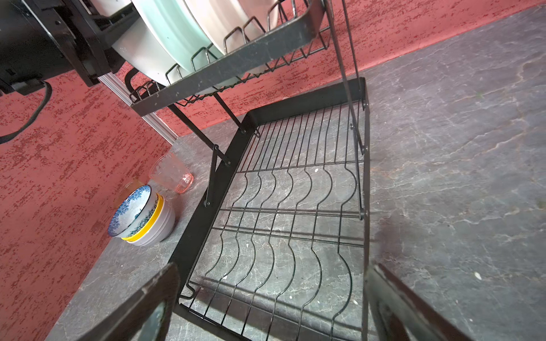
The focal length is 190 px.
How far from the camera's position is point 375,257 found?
0.775 feet

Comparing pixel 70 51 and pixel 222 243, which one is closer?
pixel 70 51

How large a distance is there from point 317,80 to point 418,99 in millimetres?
273

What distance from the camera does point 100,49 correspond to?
174 mm

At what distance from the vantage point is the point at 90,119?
0.644 metres

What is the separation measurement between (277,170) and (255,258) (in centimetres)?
15.8

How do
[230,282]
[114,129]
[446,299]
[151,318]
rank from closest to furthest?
1. [151,318]
2. [446,299]
3. [230,282]
4. [114,129]

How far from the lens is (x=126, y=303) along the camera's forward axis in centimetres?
7.2

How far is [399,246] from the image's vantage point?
0.757ft

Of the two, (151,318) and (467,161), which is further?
(467,161)

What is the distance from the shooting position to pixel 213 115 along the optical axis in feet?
2.460

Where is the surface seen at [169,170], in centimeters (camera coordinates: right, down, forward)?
(-26.3, 1.1, 50.8)

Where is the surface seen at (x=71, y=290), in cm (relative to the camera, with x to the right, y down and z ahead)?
(-57.1, 33.8, 55.2)

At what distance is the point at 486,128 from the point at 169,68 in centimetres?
41.6

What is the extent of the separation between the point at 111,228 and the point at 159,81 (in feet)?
1.208

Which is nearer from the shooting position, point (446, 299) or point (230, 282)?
point (446, 299)

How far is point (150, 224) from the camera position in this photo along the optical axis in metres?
0.410

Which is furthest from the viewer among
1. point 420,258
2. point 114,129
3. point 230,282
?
point 114,129

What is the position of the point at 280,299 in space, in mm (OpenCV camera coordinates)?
(15, 171, 261)

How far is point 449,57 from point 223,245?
0.545 metres

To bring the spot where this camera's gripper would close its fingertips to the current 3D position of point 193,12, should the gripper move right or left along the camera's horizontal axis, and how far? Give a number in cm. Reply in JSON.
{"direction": "left", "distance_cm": 5.8}

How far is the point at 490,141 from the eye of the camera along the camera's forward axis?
0.250 meters

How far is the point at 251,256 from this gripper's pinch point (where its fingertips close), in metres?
0.249

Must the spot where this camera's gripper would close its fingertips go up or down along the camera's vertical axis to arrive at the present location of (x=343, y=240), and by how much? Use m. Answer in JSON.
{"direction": "down", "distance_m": 0.046}

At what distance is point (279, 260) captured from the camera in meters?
0.294

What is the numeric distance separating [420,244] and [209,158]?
53.5cm

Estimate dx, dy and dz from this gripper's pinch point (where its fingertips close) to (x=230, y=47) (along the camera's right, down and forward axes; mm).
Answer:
(-34, -151, 79)
